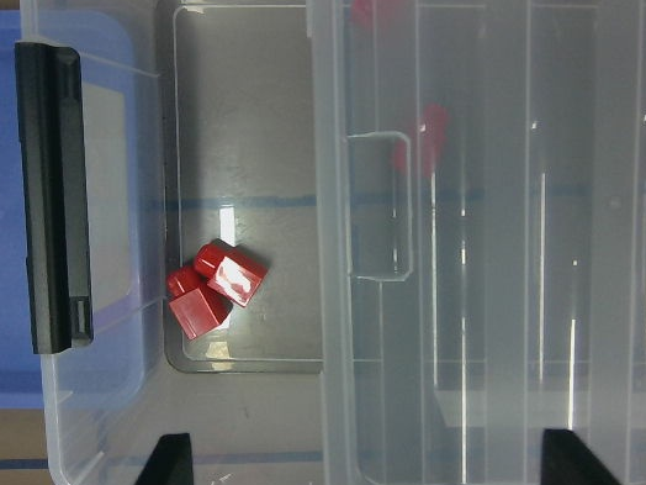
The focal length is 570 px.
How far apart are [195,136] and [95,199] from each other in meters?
0.148

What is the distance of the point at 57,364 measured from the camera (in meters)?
0.340

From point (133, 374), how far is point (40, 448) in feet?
0.535

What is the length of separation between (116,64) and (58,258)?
0.158 m

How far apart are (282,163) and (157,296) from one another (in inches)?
6.20

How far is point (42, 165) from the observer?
12.67 inches

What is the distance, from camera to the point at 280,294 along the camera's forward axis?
50.4cm

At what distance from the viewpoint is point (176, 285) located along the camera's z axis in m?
0.472

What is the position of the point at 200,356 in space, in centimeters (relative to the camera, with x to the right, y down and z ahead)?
(-11.0, 10.1, 51.1)

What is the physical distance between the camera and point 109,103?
1.278 ft

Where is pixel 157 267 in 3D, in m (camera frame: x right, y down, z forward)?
(-0.143, 0.021, 0.491)

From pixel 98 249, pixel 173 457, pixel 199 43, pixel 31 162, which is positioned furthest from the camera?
pixel 199 43

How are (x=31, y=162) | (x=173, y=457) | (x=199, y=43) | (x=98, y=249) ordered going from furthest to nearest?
(x=199, y=43) > (x=98, y=249) > (x=31, y=162) > (x=173, y=457)

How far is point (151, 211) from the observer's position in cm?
48.1

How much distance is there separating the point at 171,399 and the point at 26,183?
258 millimetres

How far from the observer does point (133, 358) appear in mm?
447

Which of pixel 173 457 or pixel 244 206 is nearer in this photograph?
pixel 173 457

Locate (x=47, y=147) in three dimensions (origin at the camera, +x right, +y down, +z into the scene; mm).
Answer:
(-156, -54, 322)

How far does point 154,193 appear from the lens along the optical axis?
484mm

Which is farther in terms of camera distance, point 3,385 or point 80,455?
point 3,385

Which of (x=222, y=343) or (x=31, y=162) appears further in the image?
(x=222, y=343)

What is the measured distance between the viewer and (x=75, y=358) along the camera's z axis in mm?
358
